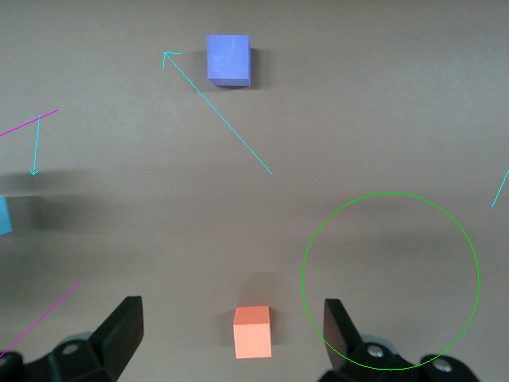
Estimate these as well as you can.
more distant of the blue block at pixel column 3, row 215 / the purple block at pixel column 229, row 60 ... The blue block.
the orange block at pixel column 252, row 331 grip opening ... 6.3 centimeters.
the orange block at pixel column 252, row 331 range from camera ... 51.4 centimeters.
